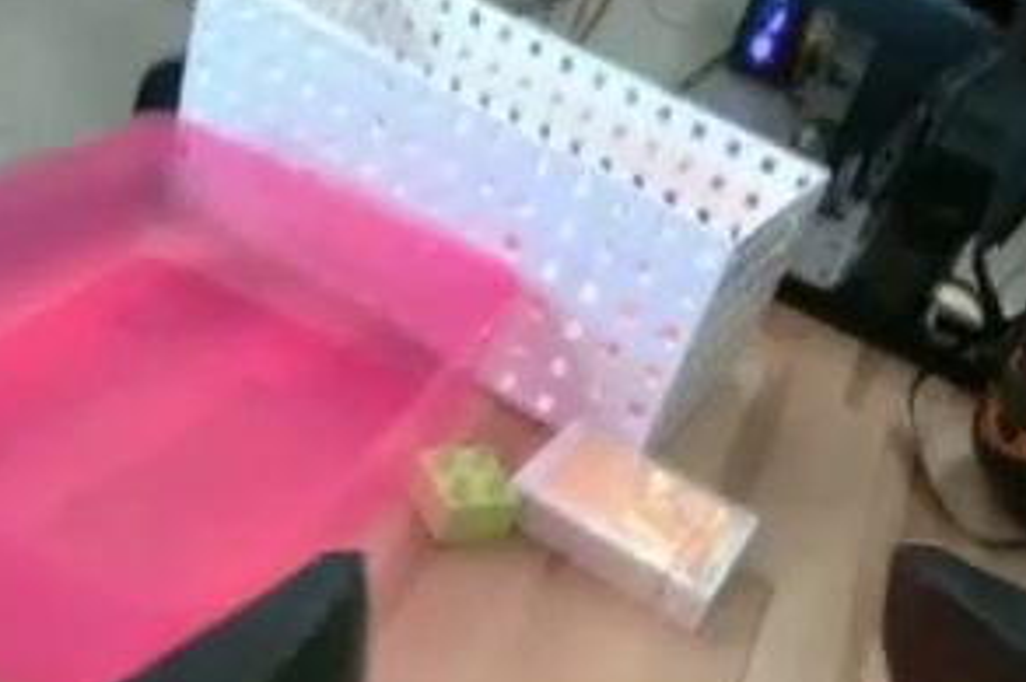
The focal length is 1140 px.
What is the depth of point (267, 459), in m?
0.44
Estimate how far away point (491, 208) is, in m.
0.49
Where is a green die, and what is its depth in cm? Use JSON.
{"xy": [463, 487], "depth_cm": 43.2}
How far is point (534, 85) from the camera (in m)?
0.61
